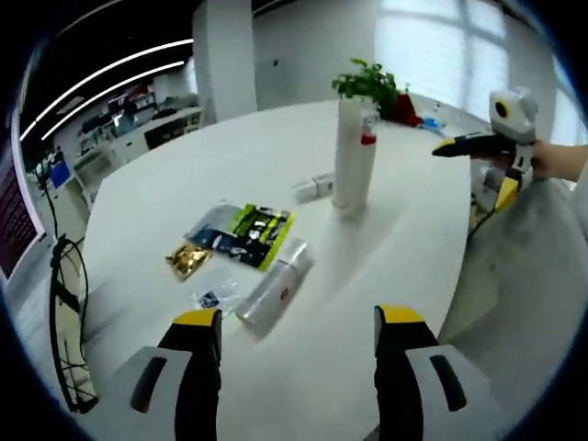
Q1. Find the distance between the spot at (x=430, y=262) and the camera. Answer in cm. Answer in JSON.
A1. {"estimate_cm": 24.0}

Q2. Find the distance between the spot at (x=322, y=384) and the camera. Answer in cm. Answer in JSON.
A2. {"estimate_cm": 14.0}

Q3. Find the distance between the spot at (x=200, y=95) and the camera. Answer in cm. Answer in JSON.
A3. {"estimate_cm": 235.9}

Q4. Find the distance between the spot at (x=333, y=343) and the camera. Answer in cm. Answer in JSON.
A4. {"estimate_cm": 17.4}

